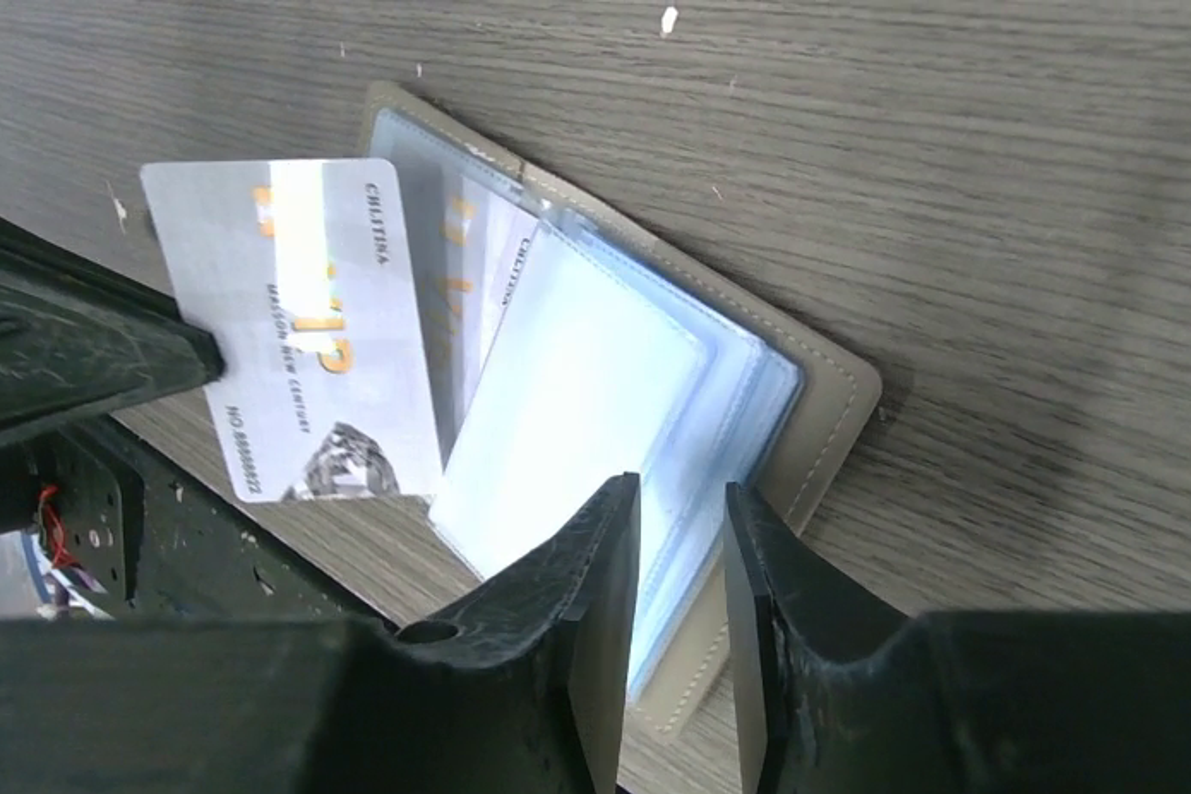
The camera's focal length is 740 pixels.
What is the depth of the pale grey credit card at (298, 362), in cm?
18.4
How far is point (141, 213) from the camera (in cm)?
29.6
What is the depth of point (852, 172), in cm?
14.0
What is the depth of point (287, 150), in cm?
23.5
